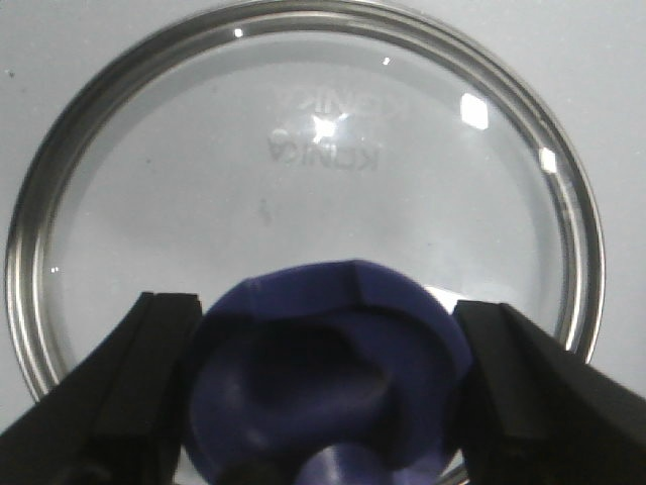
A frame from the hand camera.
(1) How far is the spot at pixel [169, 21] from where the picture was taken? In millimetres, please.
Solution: 137 mm
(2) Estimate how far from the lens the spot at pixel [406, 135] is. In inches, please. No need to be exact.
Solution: 6 in
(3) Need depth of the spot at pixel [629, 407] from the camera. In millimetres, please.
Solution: 74 mm
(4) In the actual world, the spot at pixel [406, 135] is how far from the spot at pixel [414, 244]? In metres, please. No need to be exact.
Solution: 0.03 m
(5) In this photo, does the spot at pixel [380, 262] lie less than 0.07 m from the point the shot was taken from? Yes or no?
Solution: no
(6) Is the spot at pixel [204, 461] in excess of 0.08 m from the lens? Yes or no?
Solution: yes
